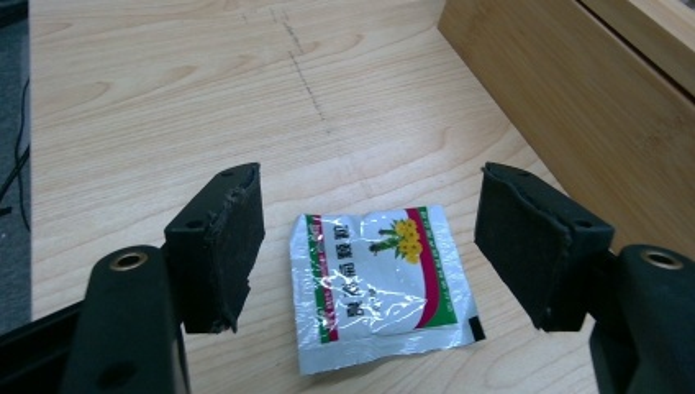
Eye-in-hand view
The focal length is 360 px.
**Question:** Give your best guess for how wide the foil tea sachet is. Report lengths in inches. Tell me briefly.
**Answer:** 3.2 inches

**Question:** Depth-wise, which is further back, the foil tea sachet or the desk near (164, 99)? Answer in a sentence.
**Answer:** The desk is more distant.

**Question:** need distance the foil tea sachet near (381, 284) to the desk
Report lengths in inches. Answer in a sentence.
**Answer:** My estimate is 6.5 inches.

